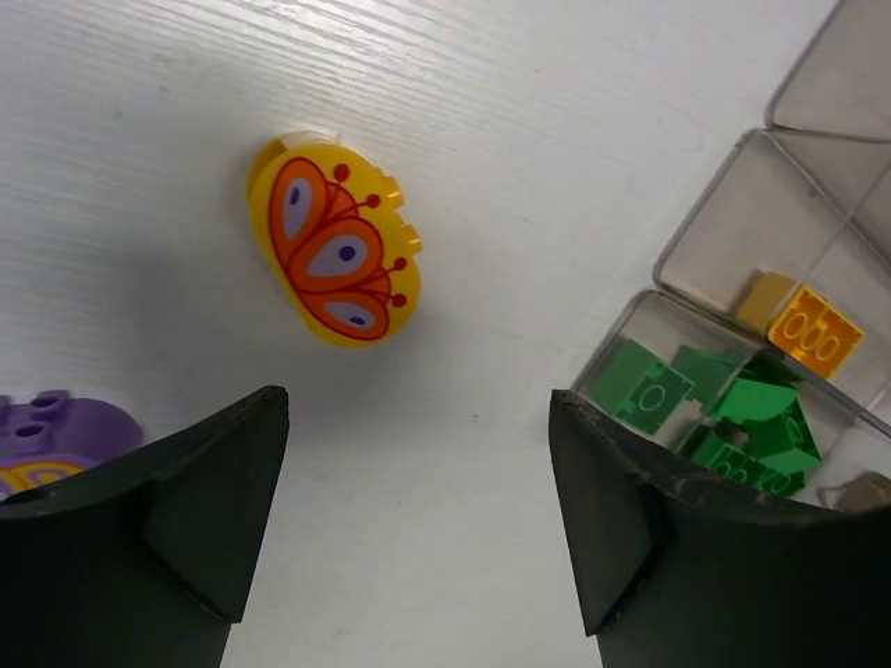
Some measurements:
Operator: Turn this picture upside down. Is the green lego at pixel (635, 388) then on the right or left of the orange brick at pixel (809, 330)?
[1] left [2] right
Robot: 2
Operator: Is the orange brick at pixel (809, 330)'s center x pixel coordinate less than the green lego at pixel (635, 388)'s?
[1] yes [2] no
Robot: 2
